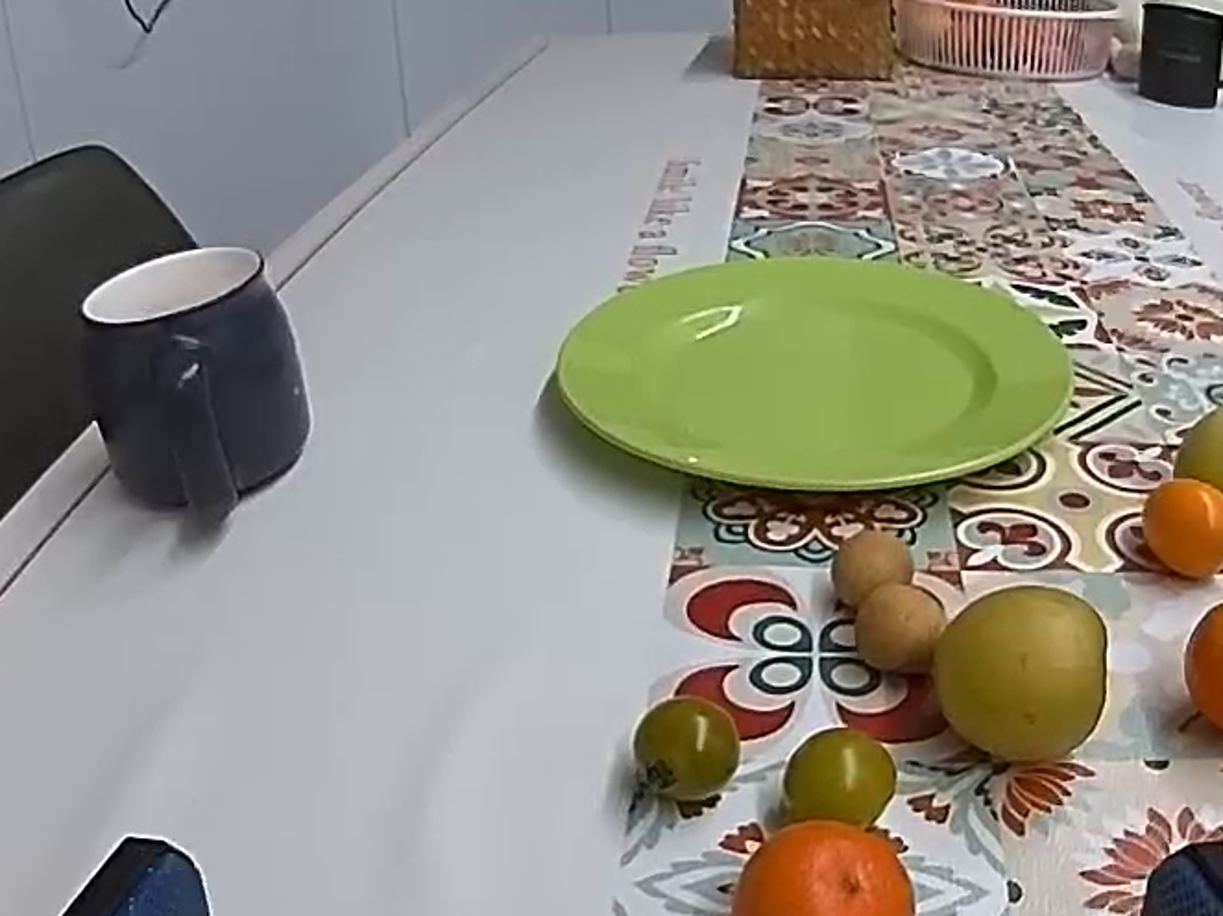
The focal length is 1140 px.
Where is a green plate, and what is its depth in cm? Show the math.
Pixel: (754, 368)
Edges: (557, 373), (1070, 373)
Span in pixels = 1070 - 557 = 513 px
Actual span ≈ 22.0 cm
Distance = focal length * actual span / span in pixels = 1140 * 22.0 / 513 = 48.9 cm
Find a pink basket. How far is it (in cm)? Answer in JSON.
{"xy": [959, 26], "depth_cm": 106.3}
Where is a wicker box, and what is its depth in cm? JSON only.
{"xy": [795, 17], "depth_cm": 102.6}
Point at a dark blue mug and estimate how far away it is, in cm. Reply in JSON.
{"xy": [189, 351], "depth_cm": 39.7}
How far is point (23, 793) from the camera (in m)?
0.307
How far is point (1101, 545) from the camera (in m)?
0.393
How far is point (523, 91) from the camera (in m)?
1.064
